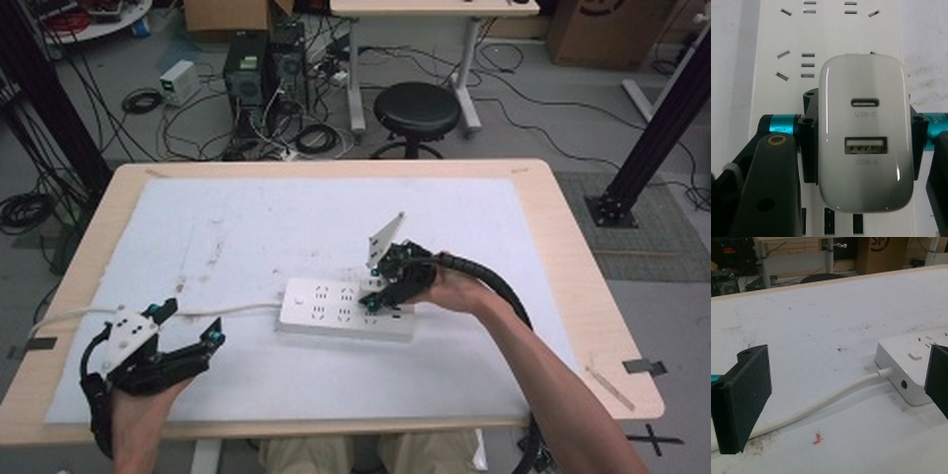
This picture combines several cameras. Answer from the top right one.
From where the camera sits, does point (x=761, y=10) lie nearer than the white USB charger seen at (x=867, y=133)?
nope
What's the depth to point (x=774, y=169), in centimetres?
around 6.2 centimetres
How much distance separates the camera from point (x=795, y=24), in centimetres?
around 12.9 centimetres
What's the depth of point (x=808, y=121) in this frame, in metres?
around 0.085 metres
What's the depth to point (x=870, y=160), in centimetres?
around 7.0 centimetres
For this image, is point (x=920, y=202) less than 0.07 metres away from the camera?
nope
